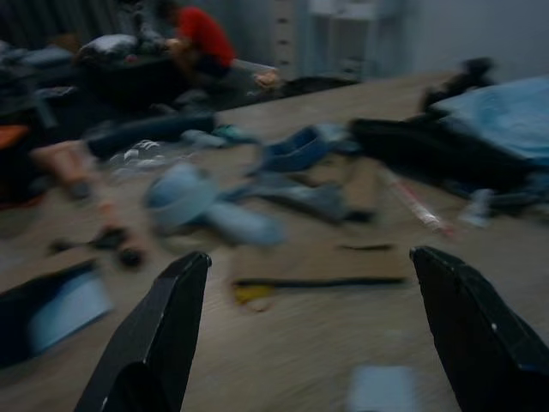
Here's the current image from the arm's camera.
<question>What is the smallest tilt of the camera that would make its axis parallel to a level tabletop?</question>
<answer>36 degrees.</answer>
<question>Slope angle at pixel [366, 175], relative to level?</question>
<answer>2 degrees.</answer>
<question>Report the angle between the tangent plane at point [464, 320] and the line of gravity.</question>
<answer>6 degrees.</answer>
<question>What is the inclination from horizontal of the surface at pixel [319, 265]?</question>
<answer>5 degrees.</answer>
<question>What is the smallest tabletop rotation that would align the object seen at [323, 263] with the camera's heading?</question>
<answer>88 degrees.</answer>
